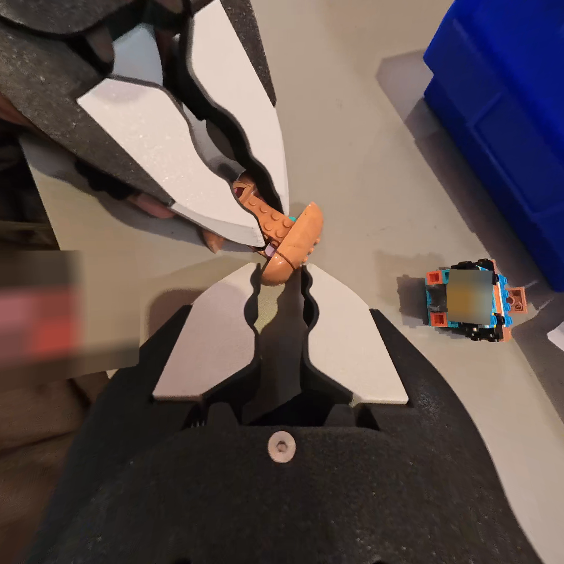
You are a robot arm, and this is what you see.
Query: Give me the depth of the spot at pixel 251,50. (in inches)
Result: 4.0 in
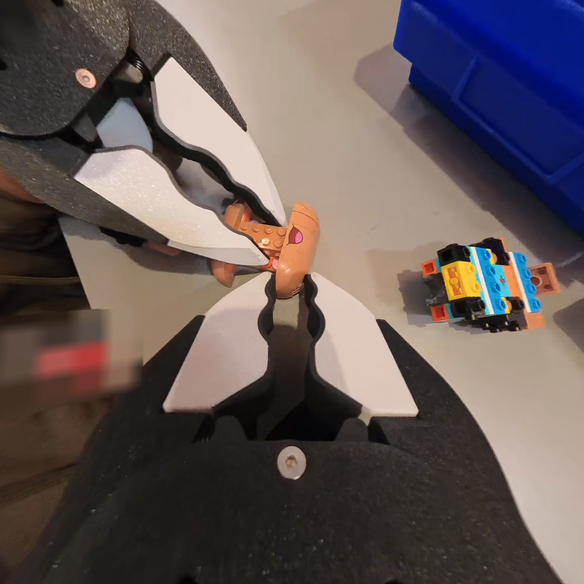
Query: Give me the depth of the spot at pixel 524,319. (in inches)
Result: 4.6 in
